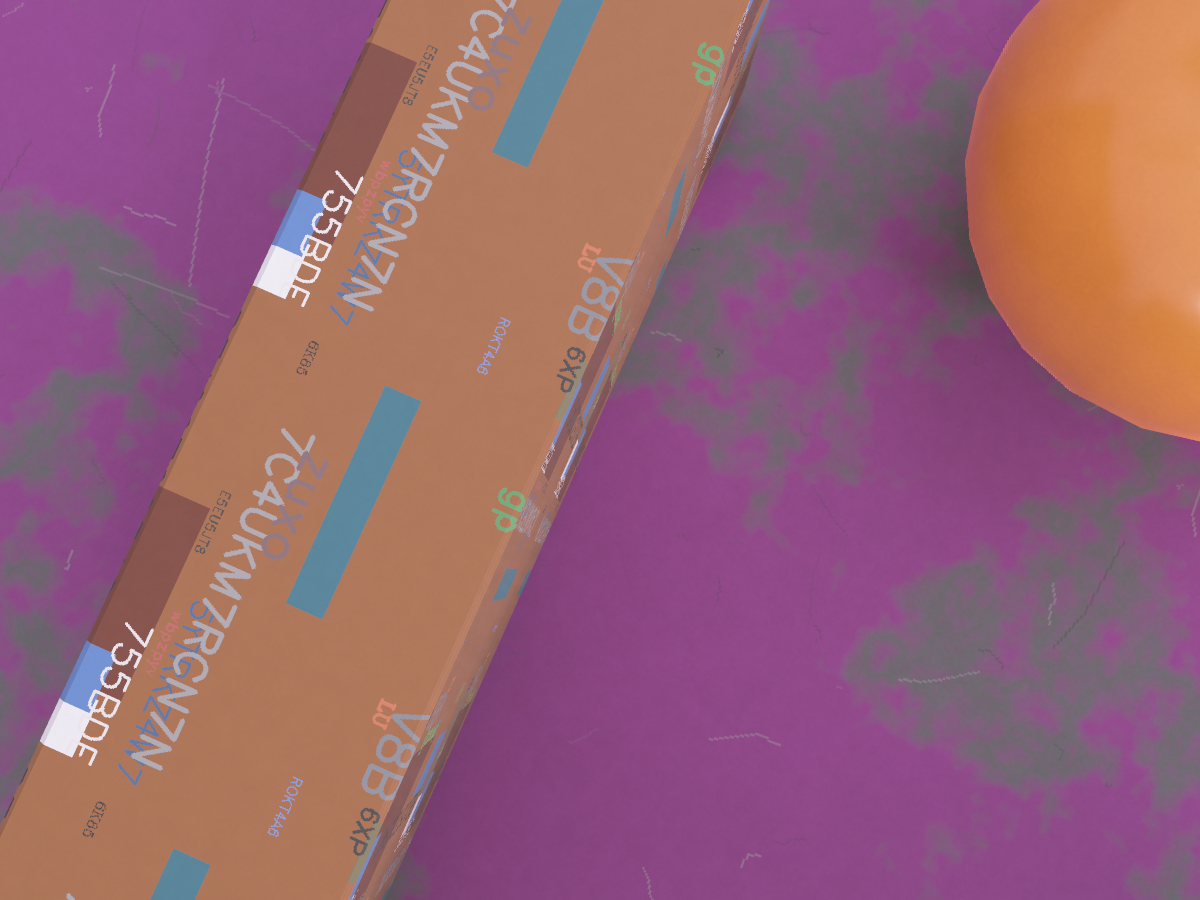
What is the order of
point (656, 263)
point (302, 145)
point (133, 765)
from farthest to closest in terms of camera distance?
point (302, 145) → point (656, 263) → point (133, 765)

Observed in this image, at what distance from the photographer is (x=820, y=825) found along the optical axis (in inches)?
10.10

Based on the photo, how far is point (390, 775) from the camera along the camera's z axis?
6.70 inches

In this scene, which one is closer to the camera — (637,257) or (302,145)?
(637,257)

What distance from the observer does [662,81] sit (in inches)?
6.96

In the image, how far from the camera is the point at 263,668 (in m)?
0.171

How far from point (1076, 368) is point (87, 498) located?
0.536 ft

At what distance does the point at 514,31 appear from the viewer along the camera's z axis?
0.177 meters

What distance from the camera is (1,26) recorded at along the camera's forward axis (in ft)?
0.880

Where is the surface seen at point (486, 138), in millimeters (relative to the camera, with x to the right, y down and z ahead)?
(-13, -36, 176)

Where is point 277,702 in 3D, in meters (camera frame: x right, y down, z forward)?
(-0.036, 0.028, 0.171)

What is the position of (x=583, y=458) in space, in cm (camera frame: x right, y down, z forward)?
(-0.3, 0.1, 26.2)

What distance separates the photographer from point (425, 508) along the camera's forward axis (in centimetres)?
17.3

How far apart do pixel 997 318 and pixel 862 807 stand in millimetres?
87

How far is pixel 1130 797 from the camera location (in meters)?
0.257

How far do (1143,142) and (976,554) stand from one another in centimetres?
8.5

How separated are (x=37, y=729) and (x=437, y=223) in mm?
134

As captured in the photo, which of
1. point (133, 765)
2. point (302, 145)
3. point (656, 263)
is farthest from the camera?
point (302, 145)

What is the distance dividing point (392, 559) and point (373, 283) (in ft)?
0.104

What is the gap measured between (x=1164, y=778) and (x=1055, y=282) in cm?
9.6

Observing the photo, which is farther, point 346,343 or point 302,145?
point 302,145

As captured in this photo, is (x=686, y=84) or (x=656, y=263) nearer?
(x=686, y=84)

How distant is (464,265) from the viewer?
0.574 ft
